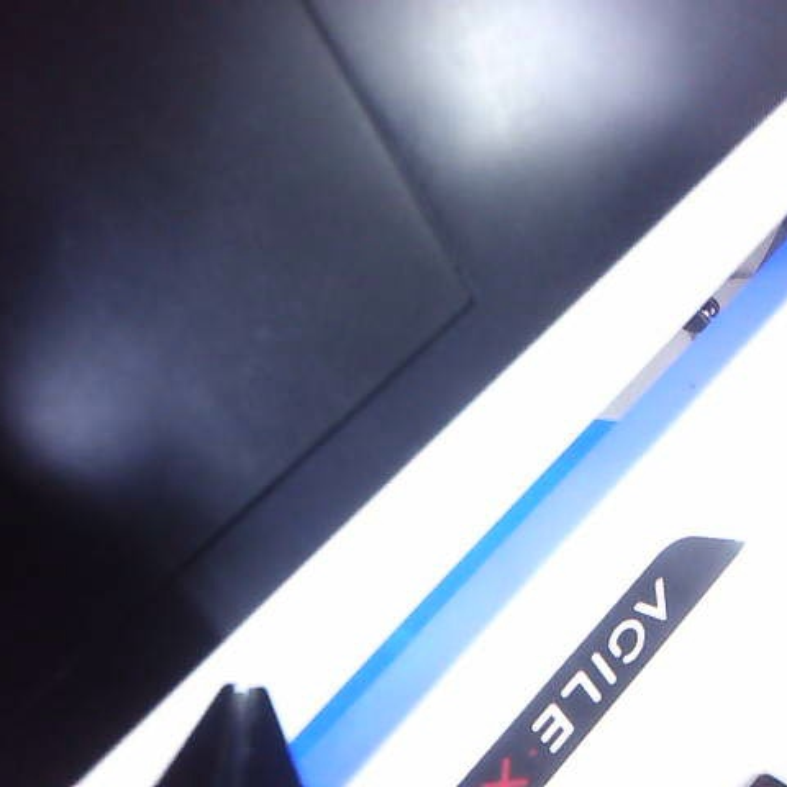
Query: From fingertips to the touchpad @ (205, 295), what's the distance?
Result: I estimate 50 mm.
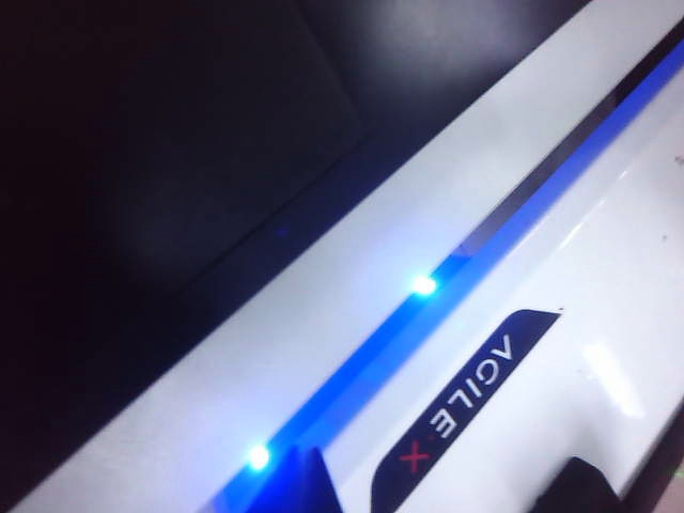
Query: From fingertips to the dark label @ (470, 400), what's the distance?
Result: I estimate 172 mm.
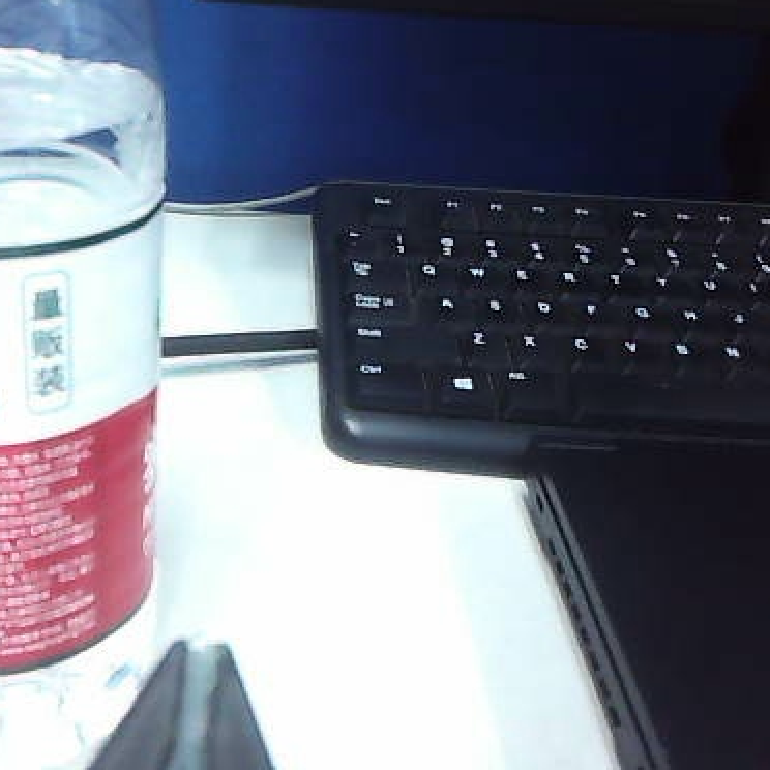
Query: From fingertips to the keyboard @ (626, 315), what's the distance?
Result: I estimate 301 mm.
